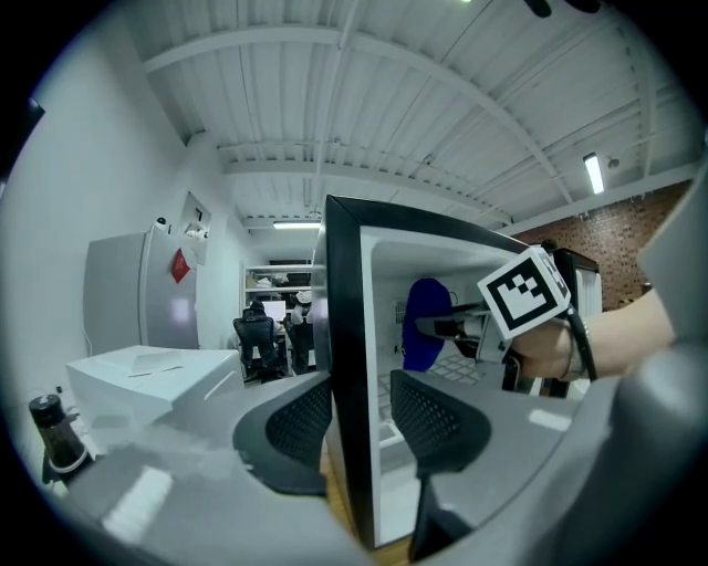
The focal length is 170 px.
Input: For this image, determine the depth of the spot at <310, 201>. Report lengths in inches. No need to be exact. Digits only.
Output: 108
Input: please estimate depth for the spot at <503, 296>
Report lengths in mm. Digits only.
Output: 132
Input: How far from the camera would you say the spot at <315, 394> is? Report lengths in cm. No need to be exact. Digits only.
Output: 8
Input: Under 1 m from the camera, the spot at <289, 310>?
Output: no
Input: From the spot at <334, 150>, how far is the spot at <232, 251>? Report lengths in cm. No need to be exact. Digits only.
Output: 229
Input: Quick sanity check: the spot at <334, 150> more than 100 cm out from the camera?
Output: yes
